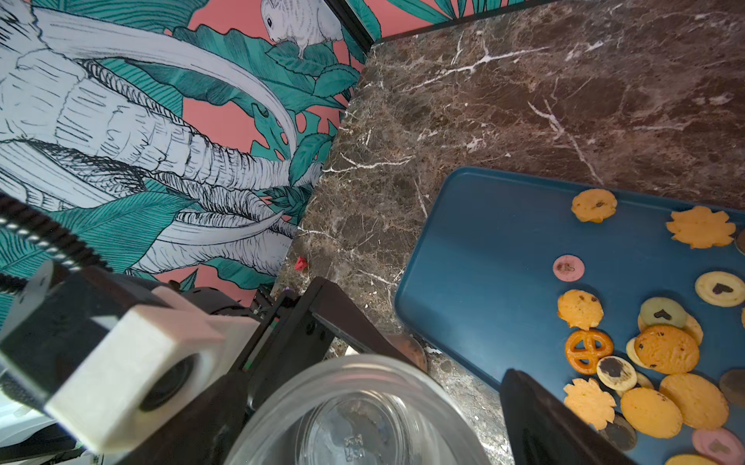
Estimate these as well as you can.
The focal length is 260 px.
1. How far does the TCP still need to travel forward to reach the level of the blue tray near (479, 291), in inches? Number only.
9.8
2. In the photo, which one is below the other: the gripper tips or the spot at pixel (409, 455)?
the spot at pixel (409, 455)
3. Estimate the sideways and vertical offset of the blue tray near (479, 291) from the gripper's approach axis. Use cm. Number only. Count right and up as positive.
(+16.0, -14.7)
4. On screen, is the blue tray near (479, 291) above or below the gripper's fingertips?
above
